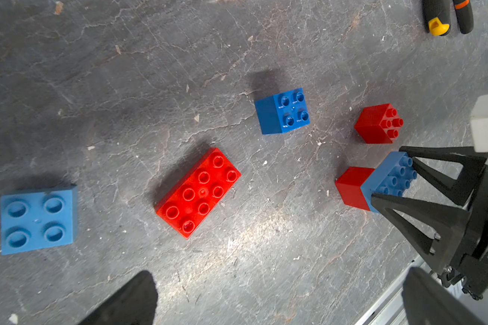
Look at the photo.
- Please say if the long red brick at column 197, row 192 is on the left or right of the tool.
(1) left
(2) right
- (1) left
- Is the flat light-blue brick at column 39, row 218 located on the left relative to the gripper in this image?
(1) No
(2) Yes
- (2) Yes
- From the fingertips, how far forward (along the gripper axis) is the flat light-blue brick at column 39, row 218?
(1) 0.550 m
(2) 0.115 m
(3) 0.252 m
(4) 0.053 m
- (4) 0.053 m
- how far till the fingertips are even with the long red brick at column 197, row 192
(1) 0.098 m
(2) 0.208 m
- (1) 0.098 m
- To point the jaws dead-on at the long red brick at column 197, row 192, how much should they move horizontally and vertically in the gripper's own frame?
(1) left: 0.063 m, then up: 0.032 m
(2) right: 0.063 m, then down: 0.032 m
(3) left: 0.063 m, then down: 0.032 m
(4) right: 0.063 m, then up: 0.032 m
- (3) left: 0.063 m, then down: 0.032 m
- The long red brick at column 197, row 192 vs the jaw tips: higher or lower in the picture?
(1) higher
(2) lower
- (1) higher
